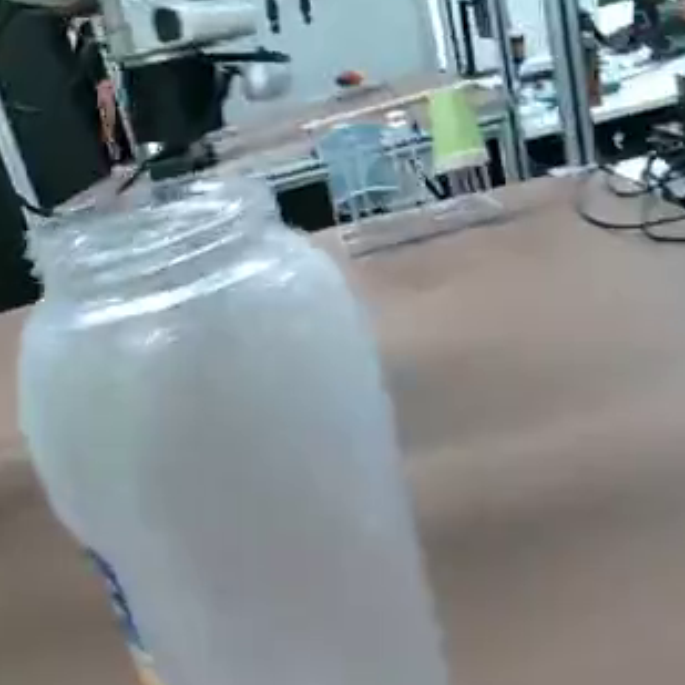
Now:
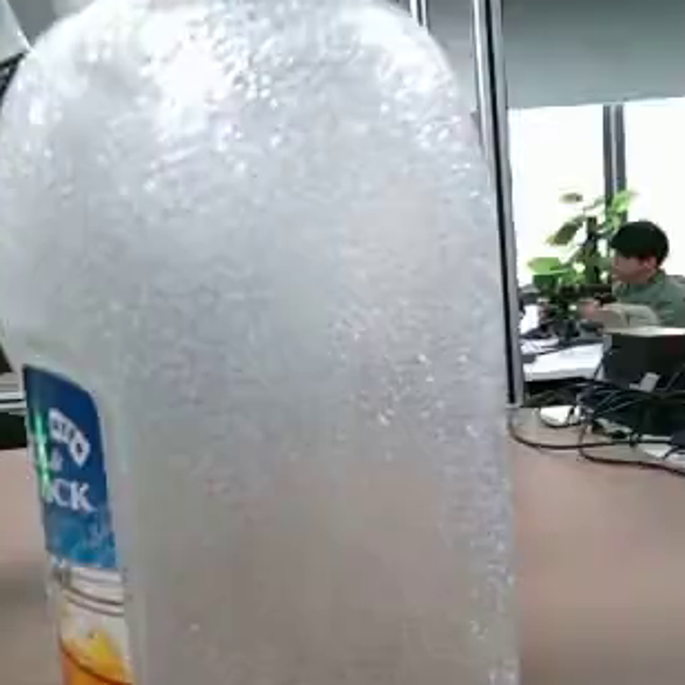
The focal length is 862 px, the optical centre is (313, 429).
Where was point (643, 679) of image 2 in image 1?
[654, 508]
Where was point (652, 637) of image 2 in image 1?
[671, 460]
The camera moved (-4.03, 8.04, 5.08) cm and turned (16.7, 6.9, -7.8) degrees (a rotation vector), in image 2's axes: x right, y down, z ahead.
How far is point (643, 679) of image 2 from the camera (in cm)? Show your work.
Same point in image 1: (654, 508)
Lens distortion: small
With the camera's turn undone = (654, 508) rotated by (-16.7, -6.9, 7.8) degrees = (529, 809)
Parallax in y = 809 - 679 = 130 px
Pixels from centre = 809 - 429 = 380 px
Depth = (focal length × move down - pixels from centre × move ahead) / parallax = (862 × 8.04 - 380 × 5.08) / 130 = (6930.48 - 1930.4) / 130 = 5000.08 / 130 = 38.5 cm
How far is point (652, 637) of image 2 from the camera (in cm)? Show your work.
Same point in image 1: (671, 460)
Lens distortion: small
With the camera's turn undone = (671, 460) rotated by (-16.7, -6.9, 7.8) degrees = (547, 758)
Parallax in y = 758 - 637 = 121 px
Pixels from centre = 758 - 429 = 329 px
Depth = (focal length × move down - pixels from centre × move ahead) / parallax = (862 × 8.04 - 329 × 5.08) / 121 = (6930.48 - 1671.32) / 121 = 5259.16 / 121 = 43.5 cm
